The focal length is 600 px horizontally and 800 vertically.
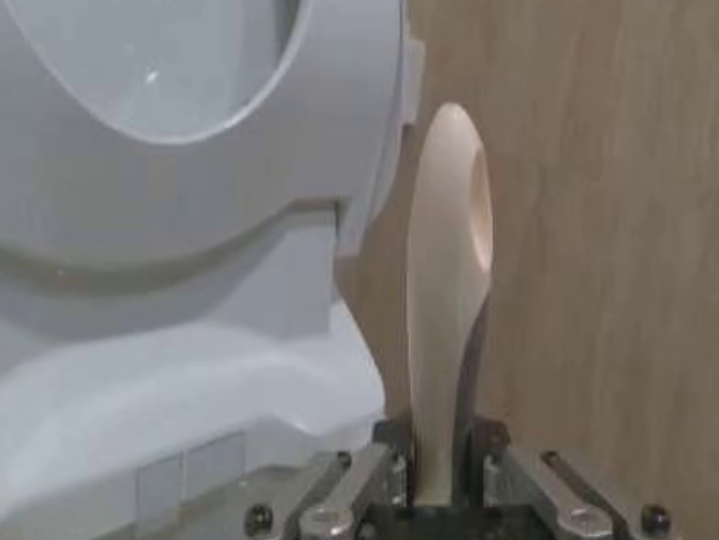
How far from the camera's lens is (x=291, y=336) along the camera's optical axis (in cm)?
49.7

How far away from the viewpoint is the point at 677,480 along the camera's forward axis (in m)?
0.62

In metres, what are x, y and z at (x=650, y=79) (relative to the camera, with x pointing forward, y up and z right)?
(0.583, 0.148, 0.300)

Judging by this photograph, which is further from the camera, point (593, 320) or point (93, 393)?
point (593, 320)

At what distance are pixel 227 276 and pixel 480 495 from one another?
0.31m

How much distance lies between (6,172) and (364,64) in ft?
0.78

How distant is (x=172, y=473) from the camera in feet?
1.33

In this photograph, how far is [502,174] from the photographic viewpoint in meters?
0.73

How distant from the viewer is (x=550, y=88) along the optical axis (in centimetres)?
66.6

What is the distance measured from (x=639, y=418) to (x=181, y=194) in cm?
52.7

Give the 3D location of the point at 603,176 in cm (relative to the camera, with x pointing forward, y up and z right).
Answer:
(63.8, 7.9, 27.2)

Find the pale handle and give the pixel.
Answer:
[446,247]

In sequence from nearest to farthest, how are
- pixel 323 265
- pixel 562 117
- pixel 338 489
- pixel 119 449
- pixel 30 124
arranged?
pixel 338 489 → pixel 30 124 → pixel 119 449 → pixel 323 265 → pixel 562 117

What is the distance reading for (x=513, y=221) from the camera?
0.73 meters

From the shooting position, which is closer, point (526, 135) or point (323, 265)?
point (323, 265)

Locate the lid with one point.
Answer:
(99,6)

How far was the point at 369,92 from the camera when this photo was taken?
45.7cm

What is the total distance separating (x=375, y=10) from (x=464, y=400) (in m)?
0.32

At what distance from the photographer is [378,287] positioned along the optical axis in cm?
85.8
